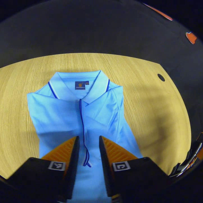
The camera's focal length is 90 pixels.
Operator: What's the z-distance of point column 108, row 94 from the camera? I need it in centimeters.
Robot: The depth is 25.1 cm.
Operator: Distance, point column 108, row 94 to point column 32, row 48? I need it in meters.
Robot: Around 0.346 m, point to point.
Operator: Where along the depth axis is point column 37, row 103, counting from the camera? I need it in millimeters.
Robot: I'd estimate 193 mm.
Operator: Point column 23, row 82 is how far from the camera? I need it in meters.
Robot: Its depth is about 0.220 m.
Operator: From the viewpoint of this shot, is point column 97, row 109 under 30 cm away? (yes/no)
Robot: yes
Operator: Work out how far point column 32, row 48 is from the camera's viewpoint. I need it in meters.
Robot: It's 0.209 m away.
